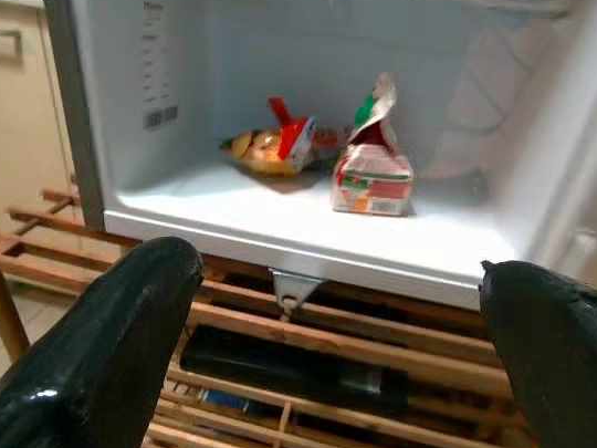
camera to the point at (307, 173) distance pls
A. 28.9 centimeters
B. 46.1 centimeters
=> B
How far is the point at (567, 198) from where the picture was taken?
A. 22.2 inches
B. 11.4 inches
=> B
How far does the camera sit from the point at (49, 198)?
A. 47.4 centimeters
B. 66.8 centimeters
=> A
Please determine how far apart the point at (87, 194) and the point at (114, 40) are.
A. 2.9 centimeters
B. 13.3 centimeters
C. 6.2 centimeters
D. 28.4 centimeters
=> B
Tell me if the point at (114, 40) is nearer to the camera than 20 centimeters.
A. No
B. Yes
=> A
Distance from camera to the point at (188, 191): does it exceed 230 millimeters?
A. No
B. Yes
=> B
